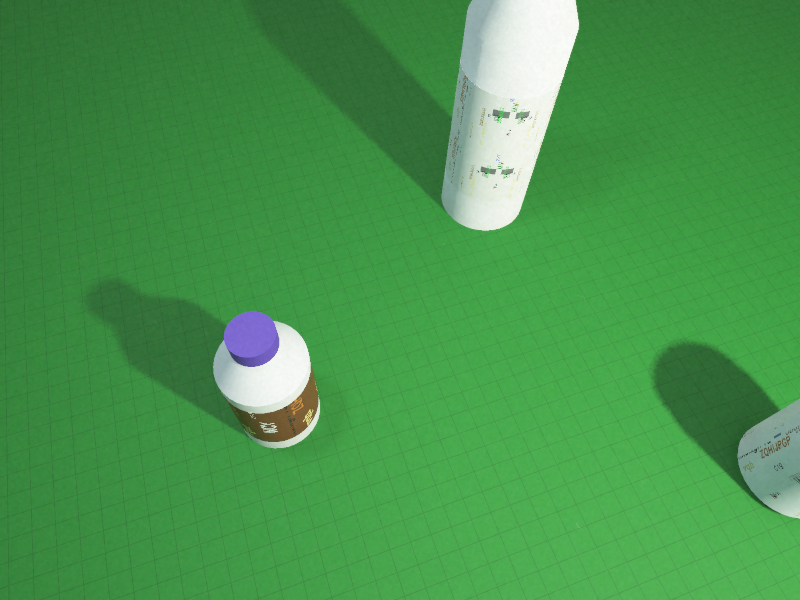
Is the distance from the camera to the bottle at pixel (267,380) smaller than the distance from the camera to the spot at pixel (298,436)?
yes
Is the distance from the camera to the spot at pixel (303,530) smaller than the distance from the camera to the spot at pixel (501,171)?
yes
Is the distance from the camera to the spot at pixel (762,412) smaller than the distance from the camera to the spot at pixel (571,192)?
yes
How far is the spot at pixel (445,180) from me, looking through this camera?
Close to 0.530 metres.
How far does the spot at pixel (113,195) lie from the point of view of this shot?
Looks like 0.547 metres.
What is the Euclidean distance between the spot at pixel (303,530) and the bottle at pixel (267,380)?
0.122 metres or so.
